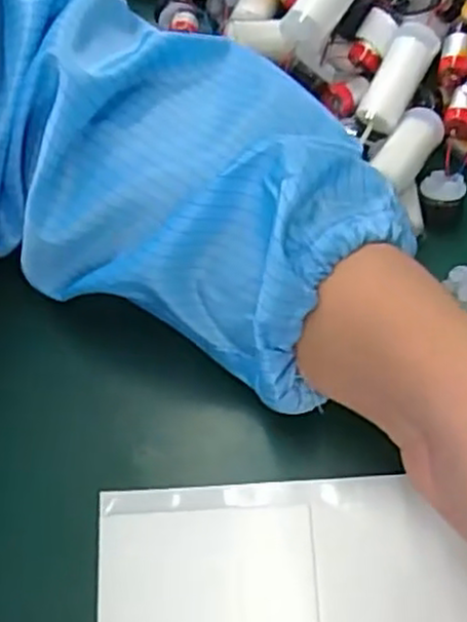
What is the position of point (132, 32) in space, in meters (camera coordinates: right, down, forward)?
(-0.041, -0.114, 0.326)

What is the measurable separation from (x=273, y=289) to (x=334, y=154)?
2.03 inches

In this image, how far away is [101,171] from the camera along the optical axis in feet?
0.936

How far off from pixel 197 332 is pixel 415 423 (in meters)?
0.098

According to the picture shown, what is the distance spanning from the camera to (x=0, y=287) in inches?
13.91

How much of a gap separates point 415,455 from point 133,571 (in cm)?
13.5

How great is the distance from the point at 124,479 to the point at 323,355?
4.54 inches

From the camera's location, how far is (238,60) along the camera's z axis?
0.308m

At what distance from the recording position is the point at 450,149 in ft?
1.205

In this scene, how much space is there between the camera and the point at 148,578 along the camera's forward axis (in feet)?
1.018

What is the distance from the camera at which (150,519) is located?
31.6 centimetres

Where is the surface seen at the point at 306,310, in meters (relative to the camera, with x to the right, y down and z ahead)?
(0.025, 0.000, 0.253)

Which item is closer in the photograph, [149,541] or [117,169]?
[117,169]

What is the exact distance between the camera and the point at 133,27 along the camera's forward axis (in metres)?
0.327

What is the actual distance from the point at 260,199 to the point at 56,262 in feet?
0.308

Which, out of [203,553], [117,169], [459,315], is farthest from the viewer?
[203,553]

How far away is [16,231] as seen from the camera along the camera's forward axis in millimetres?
323

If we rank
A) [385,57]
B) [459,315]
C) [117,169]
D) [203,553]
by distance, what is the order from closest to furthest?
[459,315] → [117,169] → [203,553] → [385,57]

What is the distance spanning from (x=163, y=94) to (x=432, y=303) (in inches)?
5.20

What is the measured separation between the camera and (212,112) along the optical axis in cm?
29.1

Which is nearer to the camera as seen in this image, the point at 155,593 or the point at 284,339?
the point at 284,339

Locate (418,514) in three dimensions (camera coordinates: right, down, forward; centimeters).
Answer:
(7.8, 8.6, 30.3)

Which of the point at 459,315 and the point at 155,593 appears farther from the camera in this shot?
the point at 155,593
